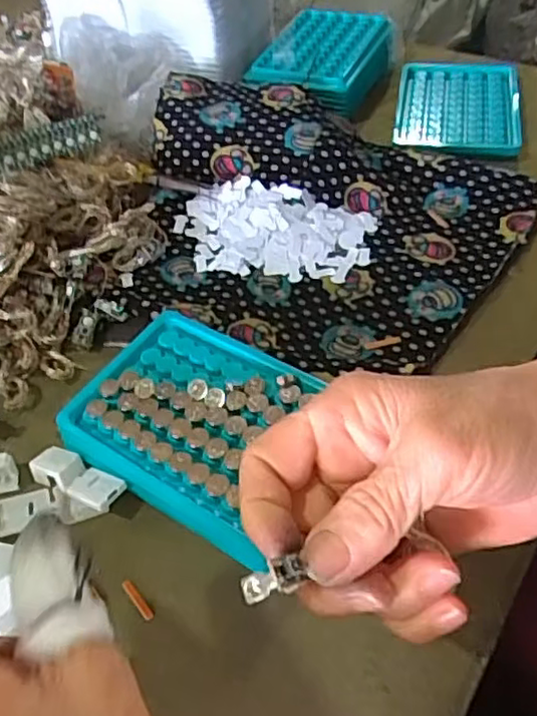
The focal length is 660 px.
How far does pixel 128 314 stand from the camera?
41.9 centimetres

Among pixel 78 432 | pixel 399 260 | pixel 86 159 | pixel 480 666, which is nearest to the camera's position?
pixel 480 666

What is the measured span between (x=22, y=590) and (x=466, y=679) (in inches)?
7.35

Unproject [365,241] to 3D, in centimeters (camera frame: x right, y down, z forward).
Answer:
(6.7, -8.1, 46.1)

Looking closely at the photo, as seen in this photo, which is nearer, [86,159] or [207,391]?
[207,391]

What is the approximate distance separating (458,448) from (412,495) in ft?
0.069

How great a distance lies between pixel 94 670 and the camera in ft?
0.632

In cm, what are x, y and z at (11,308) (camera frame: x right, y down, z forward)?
(-16.3, -3.2, 41.3)

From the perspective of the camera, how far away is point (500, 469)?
21.5 cm

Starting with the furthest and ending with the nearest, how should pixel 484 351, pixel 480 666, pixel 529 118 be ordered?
pixel 529 118
pixel 484 351
pixel 480 666

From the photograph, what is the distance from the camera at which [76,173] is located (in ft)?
1.531

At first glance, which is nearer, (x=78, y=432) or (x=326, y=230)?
(x=78, y=432)

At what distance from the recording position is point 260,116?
497 millimetres

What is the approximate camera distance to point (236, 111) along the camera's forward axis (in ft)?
1.644

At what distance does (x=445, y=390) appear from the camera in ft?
0.758

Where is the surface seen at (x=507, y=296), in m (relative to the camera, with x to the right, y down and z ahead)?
(0.150, -0.039, 0.424)

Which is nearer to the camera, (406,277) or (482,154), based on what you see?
(406,277)

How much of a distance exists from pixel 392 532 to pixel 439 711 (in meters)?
0.109

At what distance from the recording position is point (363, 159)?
0.492 m

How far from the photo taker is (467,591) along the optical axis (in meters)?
0.306

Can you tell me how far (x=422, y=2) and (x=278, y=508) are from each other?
166.7 centimetres

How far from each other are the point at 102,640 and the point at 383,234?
341 mm

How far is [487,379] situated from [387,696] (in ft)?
0.461
